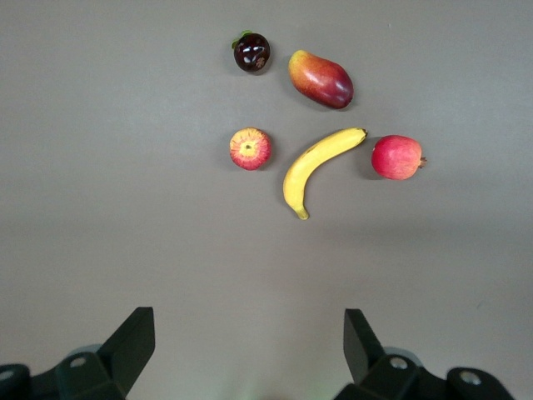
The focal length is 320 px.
Which direction, right or left, do you sweep the banana to get it closer to the gripper, as the camera sees it?
Answer:
Left.
If the apple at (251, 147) were shoved sideways into the banana, which side of the apple would take the hit, right or left, as the camera sees it?
Answer:
Right.
